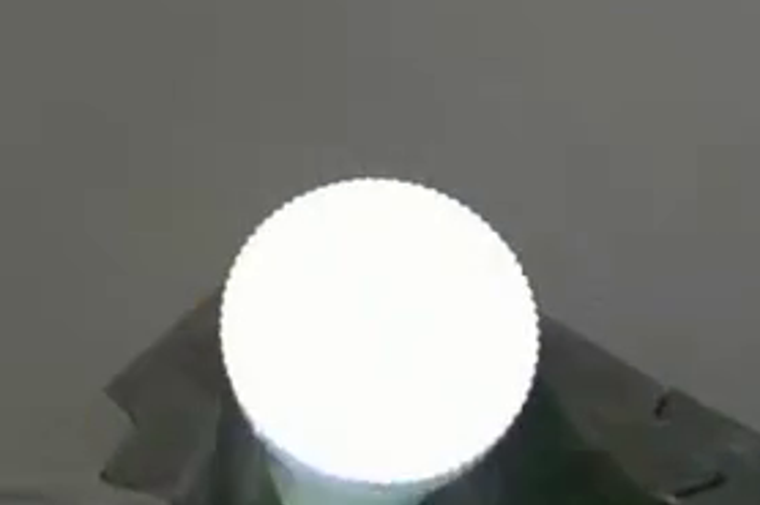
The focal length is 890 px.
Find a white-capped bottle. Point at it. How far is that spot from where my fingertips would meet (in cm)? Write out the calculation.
Where the fingertips would meet: at (349, 310), depth ≈ 10.9 cm
White-capped bottle: at (375, 342), depth ≈ 7.4 cm
Ahead = object depth - fingertip depth = 7.4 - 10.9 = -3.5 cm
Right of the fingertips ≈ -0.1 cm
Down from the fingertips ≈ -0.3 cm
Straight-line distance = √(ahead² + right² + down²) = √((-3.5)² + (-0.1)² + (-0.3)²) = 3.5 cm
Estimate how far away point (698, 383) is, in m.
0.132
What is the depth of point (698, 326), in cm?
13.5
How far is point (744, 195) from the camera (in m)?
0.142
